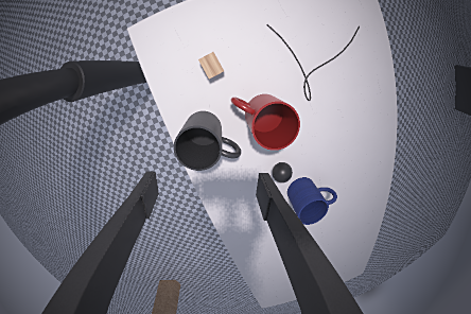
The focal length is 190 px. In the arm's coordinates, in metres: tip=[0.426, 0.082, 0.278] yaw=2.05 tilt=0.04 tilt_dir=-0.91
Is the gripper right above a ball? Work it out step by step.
Ball: pixel (282, 172)
Going straight down, the gripper lands at: (216, 105)
Error right in the image ≈ 0.131 m
Error up in the image ≈ -0.115 m
Image right, in the arm's axes = (cos(yaw), sin(yaw)) = (cos(2.05), sin(2.05)) = (-0.461, 0.887)
Image up, in the arm's axes = (-sin(yaw), cos(yaw)) = (-0.887, -0.461)
Move = error right × image right + error up × image up = 0.131 × (-0.461, 0.887) + (-0.115) × (-0.887, -0.461) = (0.042, 0.169) m
Goal = tip + move = (0.426, 0.082) + (0.042, 0.169) = (0.468, 0.251) m
Distance to move = √(0.042² + 0.169²) = 0.174 m
Lined up (within 0.02 m)? 0.174 ≥ 0.02, so no
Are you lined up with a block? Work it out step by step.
Block: pixel (211, 65)
Going straight down, the gripper lands at: (216, 105)
Error right in the image ≈ -0.008 m
Error up in the image ≈ 0.073 m
Image right, in the arm's axes = (cos(yaw), sin(yaw)) = (cos(2.05), sin(2.05)) = (-0.461, 0.887)
Image up, in the arm's axes = (-sin(yaw), cos(yaw)) = (-0.887, -0.461)
Move = error right × image right + error up × image up = -0.008 × (-0.461, 0.887) + 0.073 × (-0.887, -0.461) = (-0.061, -0.041) m
Goal = tip + move = (0.426, 0.082) + (-0.061, -0.041) = (0.365, 0.041) m
Distance to move = √((-0.061)² + (-0.041)²) = 0.073 m
Lined up (within 0.02 m)? 0.073 ≥ 0.02, so no
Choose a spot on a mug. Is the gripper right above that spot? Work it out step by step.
Mug: pixel (203, 142)
Going straight down, the gripper lands at: (216, 105)
Error right in the image ≈ -0.025 m
Error up in the image ≈ -0.072 m
Image right, in the arm's axes = (cos(yaw), sin(yaw)) = (cos(2.05), sin(2.05)) = (-0.461, 0.887)
Image up, in the arm's axes = (-sin(yaw), cos(yaw)) = (-0.887, -0.461)
Move = error right × image right + error up × image up = -0.025 × (-0.461, 0.887) + (-0.072) × (-0.887, -0.461) = (0.075, 0.011) m
Goal = tip + move = (0.426, 0.082) + (0.075, 0.011) = (0.501, 0.093) m
Distance to move = √(0.075² + 0.011²) = 0.076 m
Lined up (within 0.02 m)? 0.076 ≥ 0.02, so no
